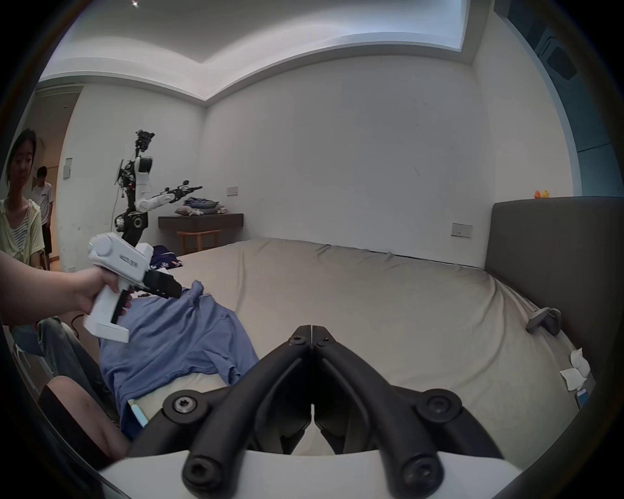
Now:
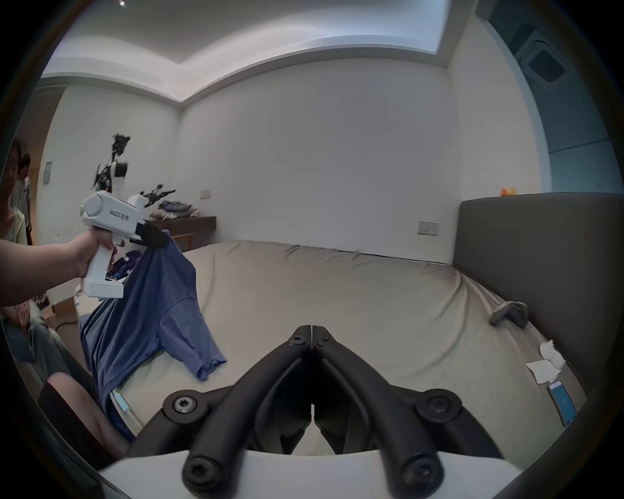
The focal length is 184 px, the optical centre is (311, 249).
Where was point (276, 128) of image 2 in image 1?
[305, 125]
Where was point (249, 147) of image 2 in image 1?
[278, 145]
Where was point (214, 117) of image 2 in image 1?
[241, 114]
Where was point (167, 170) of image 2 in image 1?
[192, 166]
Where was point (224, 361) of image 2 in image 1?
hidden
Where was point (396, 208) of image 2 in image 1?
[429, 209]
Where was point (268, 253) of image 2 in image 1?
[298, 252]
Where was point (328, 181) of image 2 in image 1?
[360, 179]
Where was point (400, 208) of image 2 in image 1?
[434, 208]
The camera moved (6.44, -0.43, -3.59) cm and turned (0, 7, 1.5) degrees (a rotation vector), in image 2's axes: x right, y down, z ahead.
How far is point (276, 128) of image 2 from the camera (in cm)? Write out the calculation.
In image 1: (305, 125)
Lens distortion: too large to triangulate
Estimated depth ≈ 140.2 cm
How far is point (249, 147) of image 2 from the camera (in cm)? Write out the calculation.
In image 1: (278, 145)
Lens distortion: too large to triangulate
Estimated depth ≈ 150.8 cm
